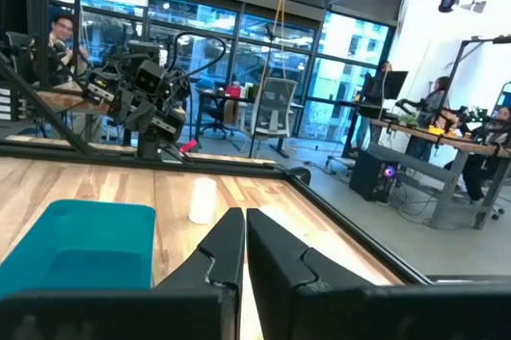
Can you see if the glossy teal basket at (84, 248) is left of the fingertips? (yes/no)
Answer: Yes.
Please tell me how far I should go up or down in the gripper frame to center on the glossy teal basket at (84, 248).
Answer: 18.0 cm down.
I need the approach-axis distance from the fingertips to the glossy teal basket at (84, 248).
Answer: 24.8 cm.
